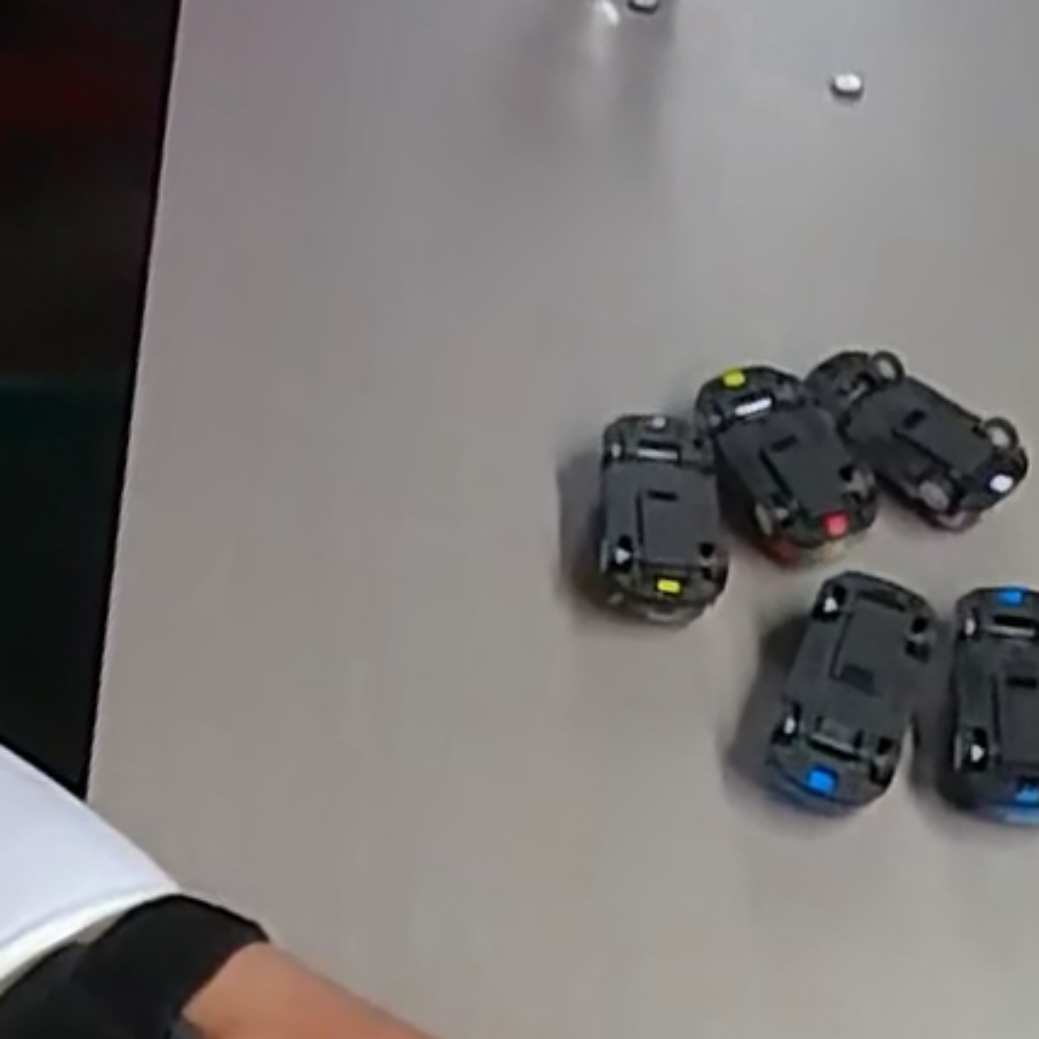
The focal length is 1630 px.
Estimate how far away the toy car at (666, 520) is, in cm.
42.1
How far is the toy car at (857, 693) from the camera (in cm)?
38.8
